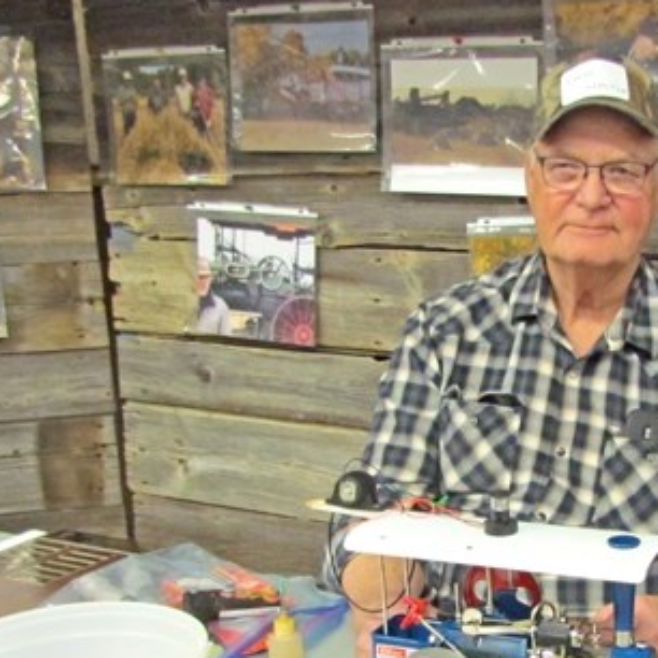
Length of the eyeglasses (longest side) (centimetres)? No need to be exact.

14 cm

